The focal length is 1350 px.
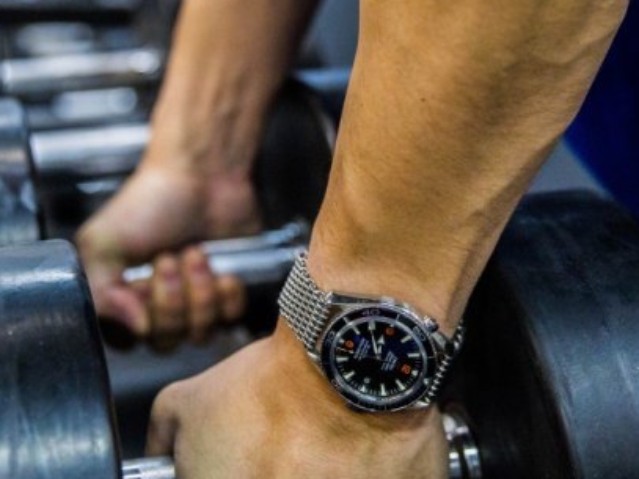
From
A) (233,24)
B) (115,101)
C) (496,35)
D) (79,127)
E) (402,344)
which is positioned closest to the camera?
(496,35)

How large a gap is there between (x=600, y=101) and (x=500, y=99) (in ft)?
1.02

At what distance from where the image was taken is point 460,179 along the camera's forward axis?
0.56 meters

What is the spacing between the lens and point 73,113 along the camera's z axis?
194 centimetres

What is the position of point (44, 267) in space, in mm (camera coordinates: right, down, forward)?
(-120, 12, 603)

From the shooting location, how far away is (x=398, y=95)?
1.81ft

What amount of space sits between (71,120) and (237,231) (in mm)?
454

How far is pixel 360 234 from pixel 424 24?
0.11 metres

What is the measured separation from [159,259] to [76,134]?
31 cm

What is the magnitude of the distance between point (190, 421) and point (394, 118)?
21 cm

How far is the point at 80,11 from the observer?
1.64 metres

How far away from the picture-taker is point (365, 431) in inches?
24.9

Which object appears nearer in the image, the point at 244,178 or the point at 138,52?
the point at 244,178

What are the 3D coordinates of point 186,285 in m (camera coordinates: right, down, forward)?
(-0.09, 0.03, 0.97)

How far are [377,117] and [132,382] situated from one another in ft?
1.75

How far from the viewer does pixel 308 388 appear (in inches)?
25.0

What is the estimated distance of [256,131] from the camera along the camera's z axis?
103 cm

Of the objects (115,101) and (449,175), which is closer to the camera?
(449,175)

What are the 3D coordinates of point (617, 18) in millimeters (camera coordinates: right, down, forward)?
(119, -89, 535)

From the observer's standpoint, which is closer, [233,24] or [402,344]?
[402,344]

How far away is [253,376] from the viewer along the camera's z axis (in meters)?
0.67

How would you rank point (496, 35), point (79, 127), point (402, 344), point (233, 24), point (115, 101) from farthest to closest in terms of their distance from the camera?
point (115, 101) → point (79, 127) → point (233, 24) → point (402, 344) → point (496, 35)

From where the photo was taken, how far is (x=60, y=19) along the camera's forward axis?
5.33 feet
